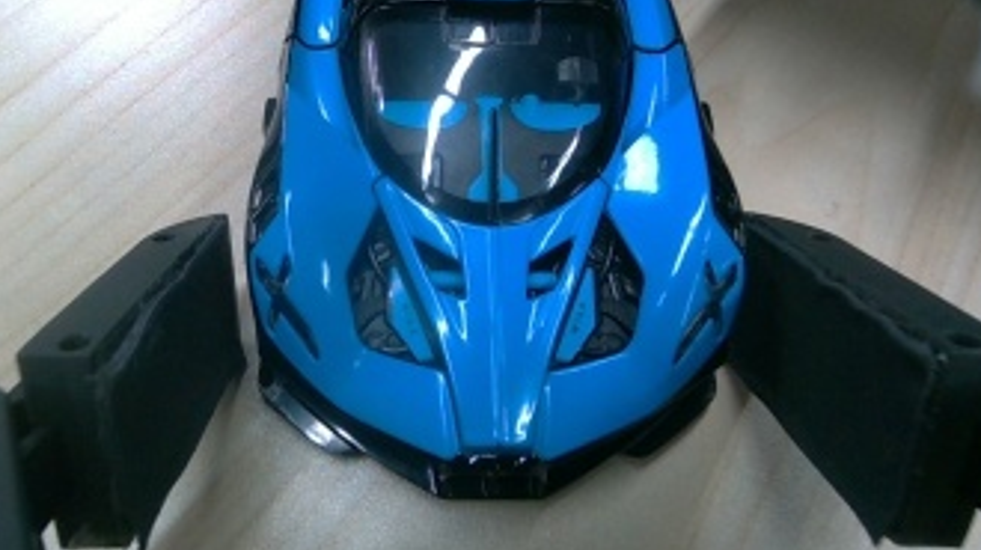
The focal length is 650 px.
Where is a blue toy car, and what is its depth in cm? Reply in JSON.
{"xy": [494, 233], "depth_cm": 7.7}
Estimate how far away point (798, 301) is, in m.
0.08
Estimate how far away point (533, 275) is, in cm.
7.6
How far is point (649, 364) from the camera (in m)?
0.08
